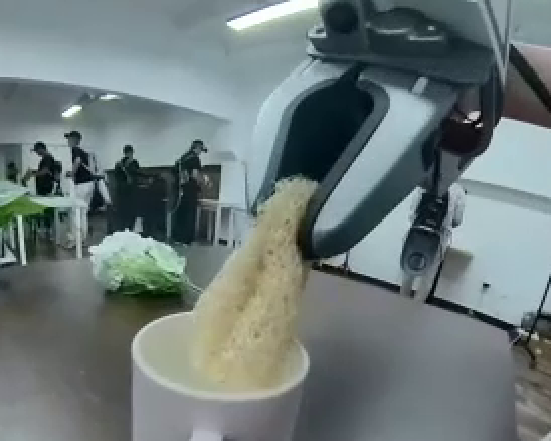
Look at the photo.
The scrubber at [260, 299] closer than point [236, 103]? Yes.
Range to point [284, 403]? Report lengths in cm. 11.3 cm from the camera.
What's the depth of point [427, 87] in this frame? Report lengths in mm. Around 142 mm.
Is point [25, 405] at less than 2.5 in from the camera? No.
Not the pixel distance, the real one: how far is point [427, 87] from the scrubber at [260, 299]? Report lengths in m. The distance is about 0.123 m.
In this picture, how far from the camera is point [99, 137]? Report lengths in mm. Roughly 4848 mm from the viewpoint.
